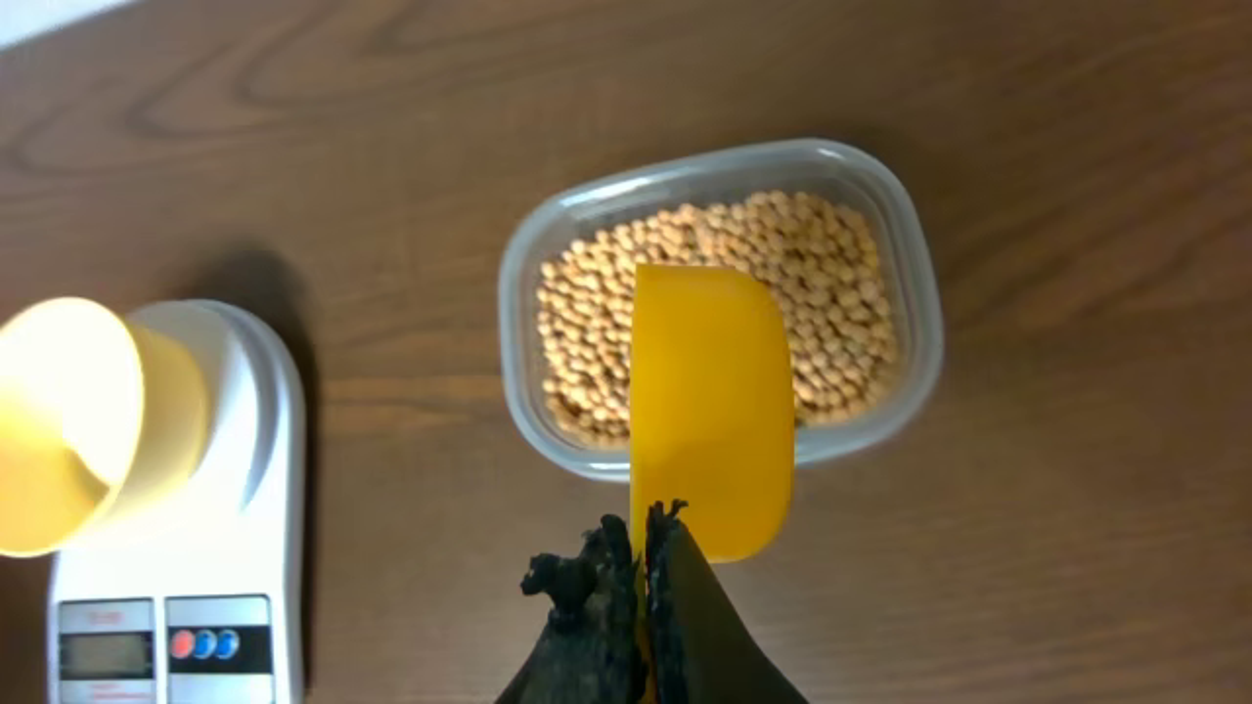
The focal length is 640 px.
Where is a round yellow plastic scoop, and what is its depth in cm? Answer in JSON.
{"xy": [711, 358], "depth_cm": 11.6}
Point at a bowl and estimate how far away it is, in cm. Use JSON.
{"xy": [824, 167], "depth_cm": 23.8}
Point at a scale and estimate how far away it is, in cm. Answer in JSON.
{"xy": [177, 583], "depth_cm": 32.7}
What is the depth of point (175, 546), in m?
0.33
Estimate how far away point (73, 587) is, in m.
0.34
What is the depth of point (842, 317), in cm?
24.0
